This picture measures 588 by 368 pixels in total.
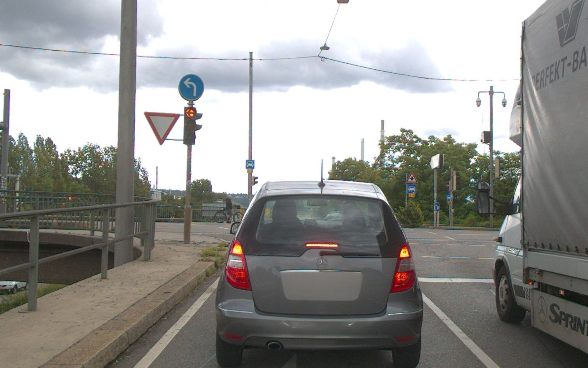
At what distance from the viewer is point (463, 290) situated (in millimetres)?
9780

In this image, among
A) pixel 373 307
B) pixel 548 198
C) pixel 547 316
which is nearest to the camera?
pixel 373 307

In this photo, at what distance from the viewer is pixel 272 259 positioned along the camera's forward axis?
507 cm

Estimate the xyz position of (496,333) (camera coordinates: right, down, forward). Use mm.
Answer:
(2241, 1573, 6943)

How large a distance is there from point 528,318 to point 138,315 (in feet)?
14.4

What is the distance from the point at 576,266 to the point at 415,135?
233 ft

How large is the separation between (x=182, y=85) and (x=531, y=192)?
10.8 m

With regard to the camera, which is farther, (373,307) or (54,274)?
(54,274)

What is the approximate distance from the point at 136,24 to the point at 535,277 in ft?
28.1

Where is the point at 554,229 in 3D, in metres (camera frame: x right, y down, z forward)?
(2.27, 0.38, 5.44)

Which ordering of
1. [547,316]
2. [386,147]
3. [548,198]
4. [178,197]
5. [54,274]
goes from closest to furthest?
[548,198] < [547,316] < [54,274] < [178,197] < [386,147]

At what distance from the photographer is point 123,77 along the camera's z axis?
461 inches

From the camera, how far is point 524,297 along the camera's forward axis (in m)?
7.02

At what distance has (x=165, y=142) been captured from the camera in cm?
1521

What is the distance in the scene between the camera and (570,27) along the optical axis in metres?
5.22

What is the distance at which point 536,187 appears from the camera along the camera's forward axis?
238 inches

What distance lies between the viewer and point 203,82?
15.6 metres

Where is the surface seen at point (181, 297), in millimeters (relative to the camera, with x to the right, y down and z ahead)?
(-1443, 1394, 8317)

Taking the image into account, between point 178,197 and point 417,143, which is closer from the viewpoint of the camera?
point 178,197

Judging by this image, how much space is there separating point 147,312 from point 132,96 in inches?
230

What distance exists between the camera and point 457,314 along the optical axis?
7861mm

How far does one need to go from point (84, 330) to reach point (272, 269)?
2051mm
